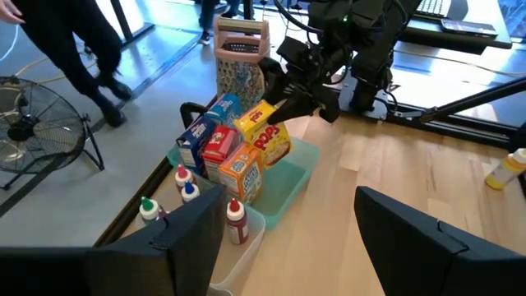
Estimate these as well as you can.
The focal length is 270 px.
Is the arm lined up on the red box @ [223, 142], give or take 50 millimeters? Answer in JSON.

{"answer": false}

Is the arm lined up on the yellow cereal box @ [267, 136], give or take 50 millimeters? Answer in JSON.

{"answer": false}

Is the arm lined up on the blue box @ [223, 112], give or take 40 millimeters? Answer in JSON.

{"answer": false}

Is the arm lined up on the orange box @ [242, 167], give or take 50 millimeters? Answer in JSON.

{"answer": false}

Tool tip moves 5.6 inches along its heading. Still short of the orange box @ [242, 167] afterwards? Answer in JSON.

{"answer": true}

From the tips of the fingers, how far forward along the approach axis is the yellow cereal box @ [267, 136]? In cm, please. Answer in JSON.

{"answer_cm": 36.1}

